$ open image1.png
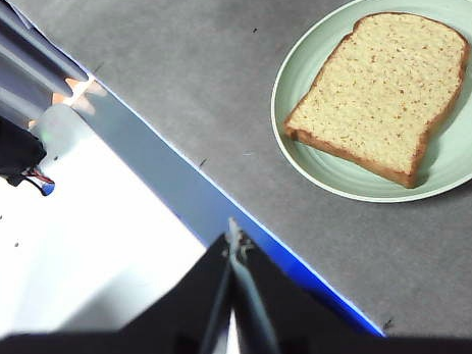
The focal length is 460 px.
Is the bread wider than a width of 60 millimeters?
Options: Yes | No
Yes
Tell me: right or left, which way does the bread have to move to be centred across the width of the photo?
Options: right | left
left
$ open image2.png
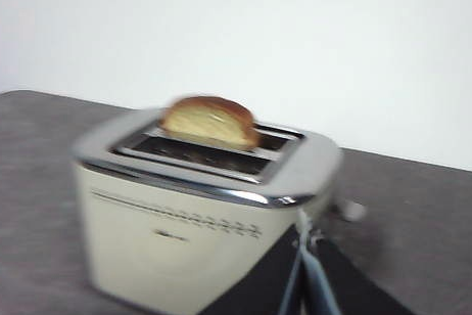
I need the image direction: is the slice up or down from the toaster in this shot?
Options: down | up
up
